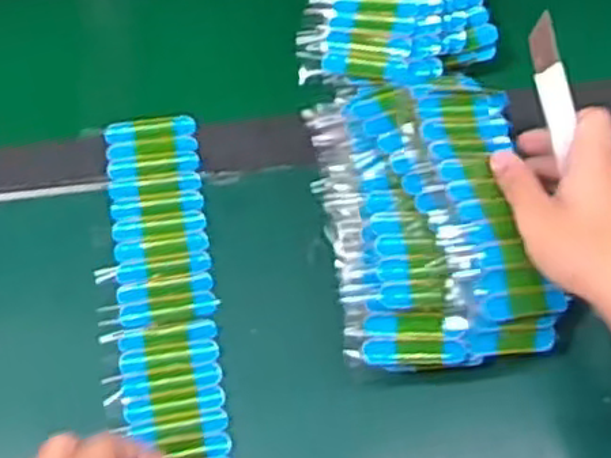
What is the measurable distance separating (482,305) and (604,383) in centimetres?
11.5

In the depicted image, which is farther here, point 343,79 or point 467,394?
point 343,79

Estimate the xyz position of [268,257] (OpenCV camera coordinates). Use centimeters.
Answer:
(-2.5, 2.0, 59.7)

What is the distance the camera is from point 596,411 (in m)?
0.548

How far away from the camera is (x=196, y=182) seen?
62.0 centimetres

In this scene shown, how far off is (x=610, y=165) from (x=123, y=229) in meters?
0.323

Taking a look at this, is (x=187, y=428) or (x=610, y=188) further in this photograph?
(x=187, y=428)

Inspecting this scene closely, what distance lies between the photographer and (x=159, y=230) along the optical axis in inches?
23.78

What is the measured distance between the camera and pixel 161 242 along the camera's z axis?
60.1cm

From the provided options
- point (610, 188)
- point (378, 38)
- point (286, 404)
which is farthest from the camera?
point (378, 38)

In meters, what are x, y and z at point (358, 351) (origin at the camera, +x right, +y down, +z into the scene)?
(0.032, 0.075, 0.527)

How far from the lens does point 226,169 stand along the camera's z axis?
0.625 meters

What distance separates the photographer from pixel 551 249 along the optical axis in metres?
0.485

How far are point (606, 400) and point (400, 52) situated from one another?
27.3 centimetres

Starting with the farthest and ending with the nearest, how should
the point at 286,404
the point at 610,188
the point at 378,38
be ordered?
the point at 378,38 → the point at 286,404 → the point at 610,188

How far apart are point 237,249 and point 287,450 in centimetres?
14.2

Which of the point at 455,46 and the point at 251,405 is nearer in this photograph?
the point at 251,405

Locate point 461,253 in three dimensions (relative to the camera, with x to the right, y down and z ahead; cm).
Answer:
(9.4, 1.5, 51.6)

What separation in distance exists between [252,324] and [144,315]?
2.82 inches

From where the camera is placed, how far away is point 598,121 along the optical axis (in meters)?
0.521

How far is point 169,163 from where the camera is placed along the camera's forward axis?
24.66 inches

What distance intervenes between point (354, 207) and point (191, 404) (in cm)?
16.4

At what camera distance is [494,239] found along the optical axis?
51.1 centimetres
